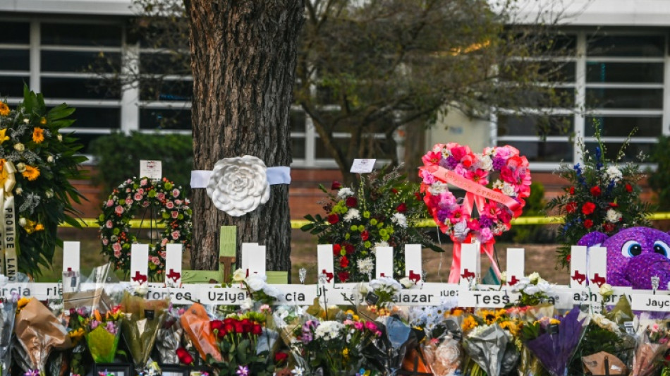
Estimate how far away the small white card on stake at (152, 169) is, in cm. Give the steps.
Endpoints: (139, 170), (162, 170)
Physical span: about 15.3 cm
Span in the image = 162 - 139 = 23 px
Focal length: about 1810 px
Depth = focal length * physical span / span in the image = 1810 * 15.3 / 23 = 1204.0 cm
